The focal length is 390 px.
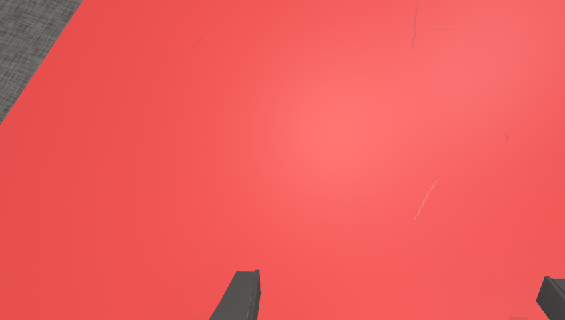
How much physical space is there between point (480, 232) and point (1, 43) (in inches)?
49.97

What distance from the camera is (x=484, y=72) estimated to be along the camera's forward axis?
0.497 ft

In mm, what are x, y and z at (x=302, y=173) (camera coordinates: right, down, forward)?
(7, 5, 140)

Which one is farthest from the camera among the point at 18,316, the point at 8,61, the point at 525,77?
the point at 8,61

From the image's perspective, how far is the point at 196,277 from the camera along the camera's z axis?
0.425 feet

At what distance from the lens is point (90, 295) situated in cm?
12.9

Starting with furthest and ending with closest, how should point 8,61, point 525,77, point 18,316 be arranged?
point 8,61 > point 525,77 > point 18,316

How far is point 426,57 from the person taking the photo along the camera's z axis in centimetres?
15.4

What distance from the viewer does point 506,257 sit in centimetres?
13.0

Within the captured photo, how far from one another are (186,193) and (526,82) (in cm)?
13.6

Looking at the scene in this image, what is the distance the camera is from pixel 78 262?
13.2cm

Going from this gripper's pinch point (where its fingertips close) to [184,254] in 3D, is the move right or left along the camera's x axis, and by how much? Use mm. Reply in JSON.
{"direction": "left", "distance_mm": 66}

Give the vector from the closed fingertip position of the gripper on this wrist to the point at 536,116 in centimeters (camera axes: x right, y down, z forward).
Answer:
(6.3, -5.2, 3.5)

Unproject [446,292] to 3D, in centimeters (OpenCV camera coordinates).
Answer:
(5.4, 4.3, 12.7)

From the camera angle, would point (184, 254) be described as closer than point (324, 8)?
Yes

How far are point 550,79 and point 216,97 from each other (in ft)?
0.426

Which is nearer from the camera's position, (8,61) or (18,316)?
(18,316)

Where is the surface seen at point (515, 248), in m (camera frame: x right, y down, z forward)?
(0.079, 0.030, 0.131)

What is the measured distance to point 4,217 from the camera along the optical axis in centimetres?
13.7

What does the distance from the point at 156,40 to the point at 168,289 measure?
98 mm

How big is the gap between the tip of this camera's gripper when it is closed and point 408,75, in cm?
8.2

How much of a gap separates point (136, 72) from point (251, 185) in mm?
66

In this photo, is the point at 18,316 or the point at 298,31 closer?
the point at 18,316

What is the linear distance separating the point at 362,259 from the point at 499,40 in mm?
105

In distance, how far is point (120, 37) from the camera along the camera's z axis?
16.0 cm

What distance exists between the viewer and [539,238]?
131mm
